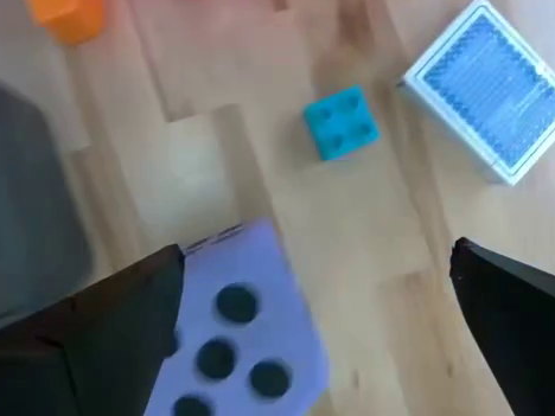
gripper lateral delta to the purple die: left 0.028 metres
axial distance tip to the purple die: 0.021 metres
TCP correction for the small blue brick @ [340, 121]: right 0.017 metres, up 0.021 metres
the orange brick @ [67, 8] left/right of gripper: left
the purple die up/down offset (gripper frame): down 0.059 metres
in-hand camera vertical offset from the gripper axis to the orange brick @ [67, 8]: up 0.077 metres
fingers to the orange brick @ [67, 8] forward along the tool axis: 0.109 metres
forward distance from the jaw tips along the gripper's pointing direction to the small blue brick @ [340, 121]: 0.114 metres
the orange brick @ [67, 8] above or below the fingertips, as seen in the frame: above
